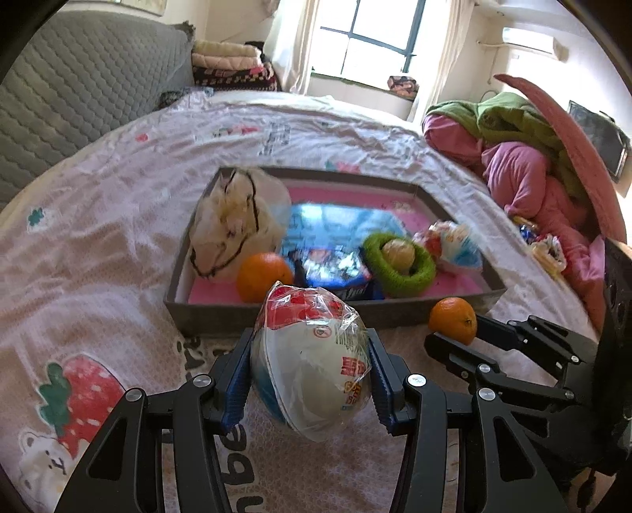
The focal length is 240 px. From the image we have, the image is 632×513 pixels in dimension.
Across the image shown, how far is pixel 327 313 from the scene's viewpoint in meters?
0.094

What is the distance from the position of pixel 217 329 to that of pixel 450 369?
0.152m

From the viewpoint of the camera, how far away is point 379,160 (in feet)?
1.616

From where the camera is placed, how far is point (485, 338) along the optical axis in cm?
14.6

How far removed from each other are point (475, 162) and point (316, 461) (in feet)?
3.268

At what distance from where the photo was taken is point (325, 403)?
77mm

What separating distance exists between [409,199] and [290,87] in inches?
91.88

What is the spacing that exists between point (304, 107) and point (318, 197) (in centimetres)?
90.6

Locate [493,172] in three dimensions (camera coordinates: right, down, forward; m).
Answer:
(0.556, -0.302, 0.550)

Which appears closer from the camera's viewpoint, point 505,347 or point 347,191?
point 505,347

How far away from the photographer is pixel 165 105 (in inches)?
32.12

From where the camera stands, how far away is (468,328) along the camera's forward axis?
0.134m

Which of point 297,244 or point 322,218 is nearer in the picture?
point 297,244

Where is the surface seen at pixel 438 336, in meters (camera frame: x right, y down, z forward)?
(0.081, 0.042, 0.138)

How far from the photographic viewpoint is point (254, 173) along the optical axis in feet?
0.682

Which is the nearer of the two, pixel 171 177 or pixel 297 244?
pixel 297 244

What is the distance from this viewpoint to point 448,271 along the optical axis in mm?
227

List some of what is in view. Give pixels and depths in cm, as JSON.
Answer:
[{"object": "wrapped bowl", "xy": [311, 355], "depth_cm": 8.0}]
